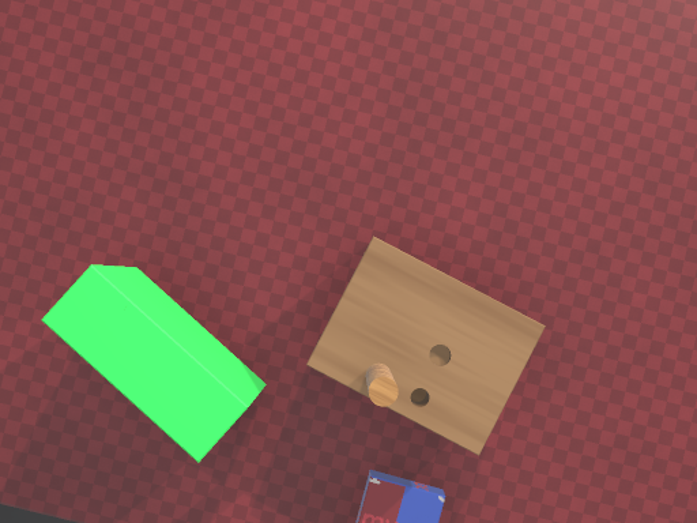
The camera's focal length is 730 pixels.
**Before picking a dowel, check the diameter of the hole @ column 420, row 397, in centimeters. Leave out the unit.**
1.0

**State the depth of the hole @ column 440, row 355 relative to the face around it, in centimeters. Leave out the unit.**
0.4

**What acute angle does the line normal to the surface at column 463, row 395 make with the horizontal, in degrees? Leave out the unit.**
90

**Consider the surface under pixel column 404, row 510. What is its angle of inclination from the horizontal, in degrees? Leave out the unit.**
0

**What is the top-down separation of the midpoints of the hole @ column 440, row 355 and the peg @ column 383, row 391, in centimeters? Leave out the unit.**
3.3

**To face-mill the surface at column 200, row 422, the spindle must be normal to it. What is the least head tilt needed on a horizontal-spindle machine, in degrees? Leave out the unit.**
90

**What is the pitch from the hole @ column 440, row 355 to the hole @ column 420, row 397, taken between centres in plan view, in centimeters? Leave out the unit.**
2.4

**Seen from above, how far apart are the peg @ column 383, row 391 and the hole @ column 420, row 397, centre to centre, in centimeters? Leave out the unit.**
2.4

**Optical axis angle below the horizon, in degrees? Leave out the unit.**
88

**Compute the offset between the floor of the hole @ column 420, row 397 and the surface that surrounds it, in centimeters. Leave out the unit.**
1.6

